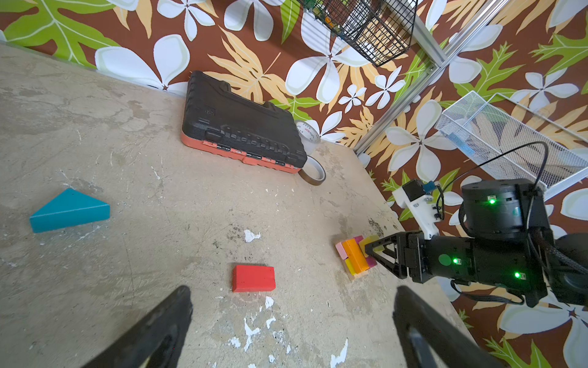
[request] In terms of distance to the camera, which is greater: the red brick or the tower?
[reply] That would be the tower.
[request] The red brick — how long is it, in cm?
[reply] Around 6.2 centimetres, longest side.
